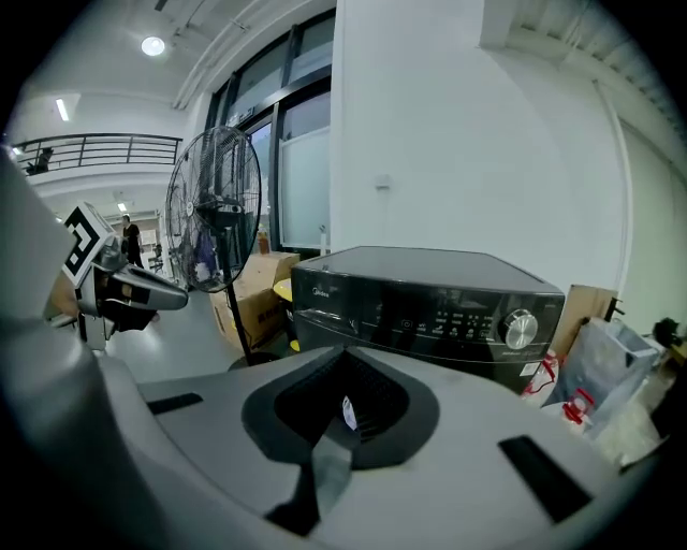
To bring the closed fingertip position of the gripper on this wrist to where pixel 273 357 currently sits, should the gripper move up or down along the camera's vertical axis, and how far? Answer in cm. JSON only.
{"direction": "down", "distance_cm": 59.7}

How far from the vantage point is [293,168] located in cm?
158.4

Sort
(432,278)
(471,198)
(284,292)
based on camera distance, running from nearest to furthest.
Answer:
(432,278), (471,198), (284,292)

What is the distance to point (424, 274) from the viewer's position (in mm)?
290

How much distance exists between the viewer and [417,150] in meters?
0.793

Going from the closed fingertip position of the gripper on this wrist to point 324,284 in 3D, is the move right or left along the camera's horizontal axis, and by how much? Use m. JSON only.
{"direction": "left", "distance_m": 0.041}

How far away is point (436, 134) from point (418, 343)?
1.098 meters

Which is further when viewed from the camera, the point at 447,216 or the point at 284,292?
the point at 284,292

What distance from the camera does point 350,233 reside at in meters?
1.098

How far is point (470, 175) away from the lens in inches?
27.53

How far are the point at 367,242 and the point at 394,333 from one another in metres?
0.838

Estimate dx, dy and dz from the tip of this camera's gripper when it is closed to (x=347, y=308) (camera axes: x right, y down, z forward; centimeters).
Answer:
(0.6, 2.6, 21.2)

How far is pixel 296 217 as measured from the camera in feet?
5.610

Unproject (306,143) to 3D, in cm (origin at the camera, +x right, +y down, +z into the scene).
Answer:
(-43.7, -134.2, 144.8)

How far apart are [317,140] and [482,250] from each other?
1738mm

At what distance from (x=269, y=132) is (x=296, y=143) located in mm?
604

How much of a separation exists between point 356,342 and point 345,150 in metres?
1.171

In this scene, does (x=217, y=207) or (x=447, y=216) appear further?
(x=447, y=216)

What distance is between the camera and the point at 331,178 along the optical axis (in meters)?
1.055

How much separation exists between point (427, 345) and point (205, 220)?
0.932 meters

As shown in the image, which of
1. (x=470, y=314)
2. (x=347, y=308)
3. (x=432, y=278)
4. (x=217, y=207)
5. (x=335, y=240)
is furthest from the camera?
(x=335, y=240)

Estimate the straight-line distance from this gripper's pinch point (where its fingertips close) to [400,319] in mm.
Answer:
193

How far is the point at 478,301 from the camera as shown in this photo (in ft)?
0.686

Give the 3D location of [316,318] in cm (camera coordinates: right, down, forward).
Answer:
(-7.4, 11.6, 37.2)

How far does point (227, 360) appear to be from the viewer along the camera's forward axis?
989 mm

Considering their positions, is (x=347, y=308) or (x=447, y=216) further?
(x=447, y=216)

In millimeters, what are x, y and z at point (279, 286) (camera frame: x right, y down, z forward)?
(-476, 118, 1086)
